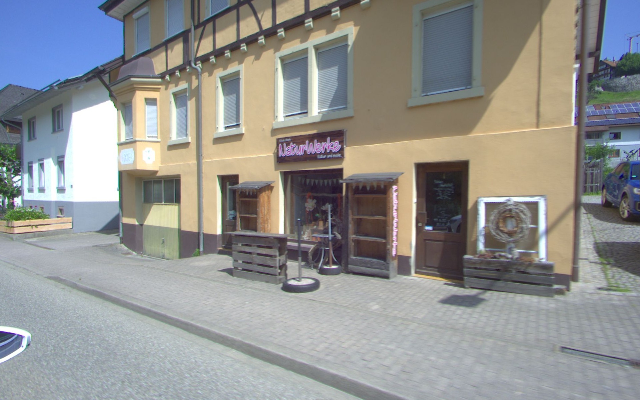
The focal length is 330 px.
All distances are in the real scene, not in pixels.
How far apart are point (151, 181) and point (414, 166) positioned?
1050 centimetres

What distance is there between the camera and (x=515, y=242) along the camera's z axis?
16.4 ft

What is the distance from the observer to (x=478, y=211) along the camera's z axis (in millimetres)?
5486

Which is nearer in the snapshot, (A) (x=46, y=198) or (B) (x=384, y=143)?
(B) (x=384, y=143)

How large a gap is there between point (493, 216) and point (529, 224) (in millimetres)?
499

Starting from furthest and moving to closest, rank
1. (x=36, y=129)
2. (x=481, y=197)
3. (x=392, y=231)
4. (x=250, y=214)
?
1. (x=36, y=129)
2. (x=250, y=214)
3. (x=392, y=231)
4. (x=481, y=197)

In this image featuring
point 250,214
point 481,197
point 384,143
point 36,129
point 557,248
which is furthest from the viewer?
point 36,129

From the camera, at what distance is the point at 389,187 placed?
19.6 feet

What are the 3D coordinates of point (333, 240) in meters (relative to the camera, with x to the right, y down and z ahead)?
(0.28, 0.70, 6.89)

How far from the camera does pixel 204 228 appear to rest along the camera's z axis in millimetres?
10124

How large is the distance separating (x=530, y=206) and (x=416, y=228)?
1908mm

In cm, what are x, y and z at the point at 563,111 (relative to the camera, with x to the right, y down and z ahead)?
(361, -135, 487)

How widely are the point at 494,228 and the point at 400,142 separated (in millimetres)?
2231

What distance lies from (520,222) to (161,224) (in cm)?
1153

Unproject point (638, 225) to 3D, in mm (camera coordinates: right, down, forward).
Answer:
(8025, 460, 8244)

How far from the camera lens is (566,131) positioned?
4.81 meters

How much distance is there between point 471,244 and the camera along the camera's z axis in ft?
18.4

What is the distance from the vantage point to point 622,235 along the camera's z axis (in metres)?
7.47

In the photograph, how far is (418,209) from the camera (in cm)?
632

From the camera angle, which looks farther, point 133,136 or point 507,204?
point 133,136

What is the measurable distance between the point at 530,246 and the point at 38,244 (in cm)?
1679

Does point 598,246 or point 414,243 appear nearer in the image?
point 414,243

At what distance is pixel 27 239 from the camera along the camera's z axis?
581 inches
